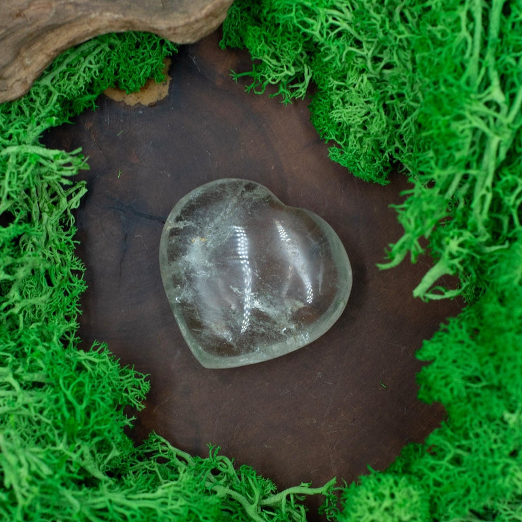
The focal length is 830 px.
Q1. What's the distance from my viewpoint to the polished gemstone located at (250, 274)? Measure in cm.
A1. 25.5cm

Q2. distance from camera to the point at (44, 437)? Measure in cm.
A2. 23.1cm

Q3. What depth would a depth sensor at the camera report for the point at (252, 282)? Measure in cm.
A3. 25.5cm

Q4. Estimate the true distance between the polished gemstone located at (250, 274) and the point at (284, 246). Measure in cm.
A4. 1.4cm

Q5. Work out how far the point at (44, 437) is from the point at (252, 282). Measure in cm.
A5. 7.6cm

